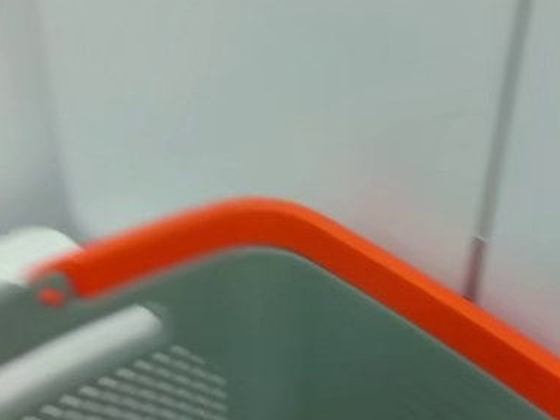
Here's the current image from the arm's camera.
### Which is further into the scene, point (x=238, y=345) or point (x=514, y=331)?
Point (x=238, y=345).

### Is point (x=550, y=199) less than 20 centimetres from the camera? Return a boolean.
False

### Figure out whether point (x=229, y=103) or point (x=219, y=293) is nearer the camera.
Point (x=219, y=293).

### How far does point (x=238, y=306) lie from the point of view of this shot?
46.2 centimetres.

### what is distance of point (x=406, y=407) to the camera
45.3 centimetres.

